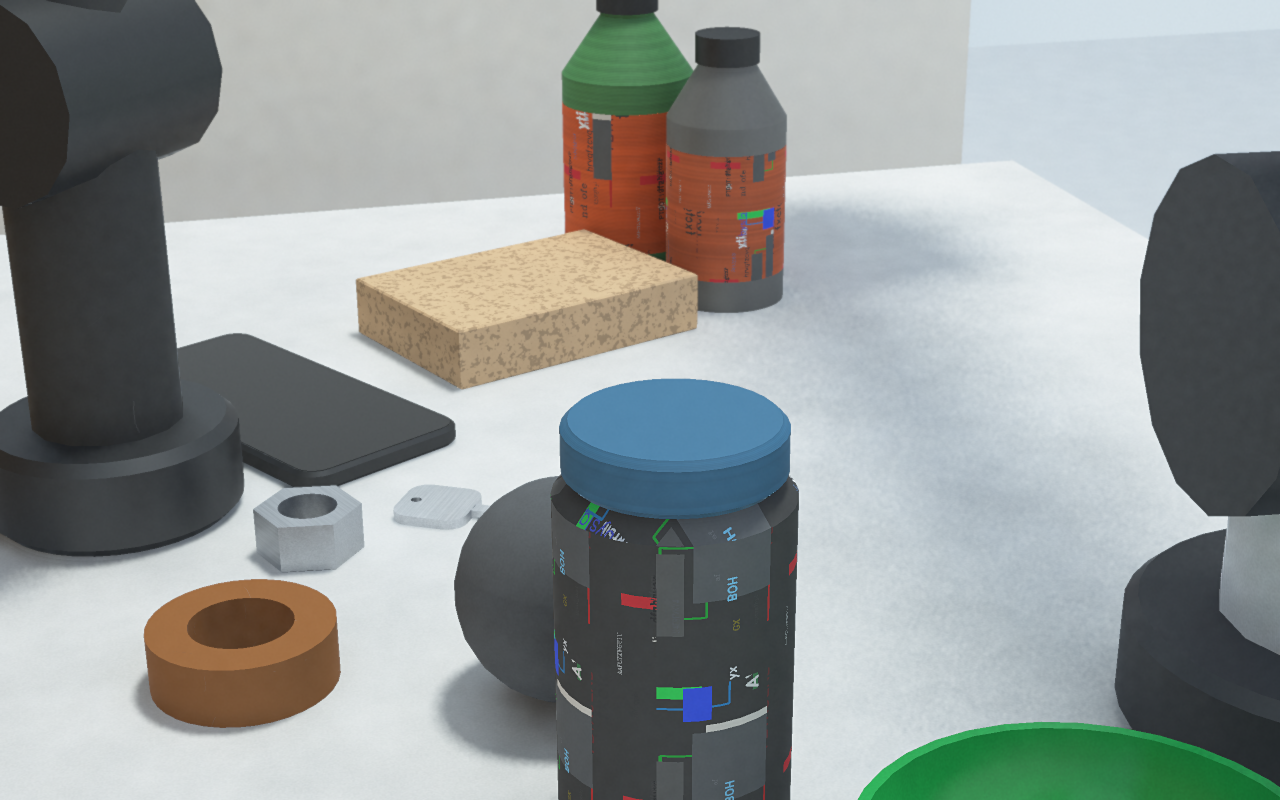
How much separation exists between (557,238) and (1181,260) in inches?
17.19

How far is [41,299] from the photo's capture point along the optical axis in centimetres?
63.9

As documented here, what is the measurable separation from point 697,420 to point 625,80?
0.455 meters

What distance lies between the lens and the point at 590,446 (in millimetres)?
450

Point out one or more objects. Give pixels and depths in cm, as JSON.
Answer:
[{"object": "jar", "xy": [674, 594], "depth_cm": 44.9}, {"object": "key", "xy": [439, 507], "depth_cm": 68.2}]

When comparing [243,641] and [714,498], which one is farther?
[243,641]

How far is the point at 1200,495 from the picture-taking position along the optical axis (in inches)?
20.20

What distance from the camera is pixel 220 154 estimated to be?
1123mm

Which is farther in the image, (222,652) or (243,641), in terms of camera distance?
(243,641)

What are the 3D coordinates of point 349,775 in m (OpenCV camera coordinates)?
(-0.081, 0.105, 0.529)

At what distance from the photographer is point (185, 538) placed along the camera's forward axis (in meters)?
0.667

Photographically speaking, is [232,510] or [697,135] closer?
[232,510]

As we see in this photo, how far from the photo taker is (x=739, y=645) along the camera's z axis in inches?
18.07

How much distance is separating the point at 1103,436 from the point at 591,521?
0.354 meters

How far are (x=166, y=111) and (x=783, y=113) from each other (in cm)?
33.2

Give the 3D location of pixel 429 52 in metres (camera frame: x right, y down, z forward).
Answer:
(-0.126, -0.207, 1.132)

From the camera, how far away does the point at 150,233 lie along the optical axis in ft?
2.116

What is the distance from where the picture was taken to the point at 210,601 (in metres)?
0.584
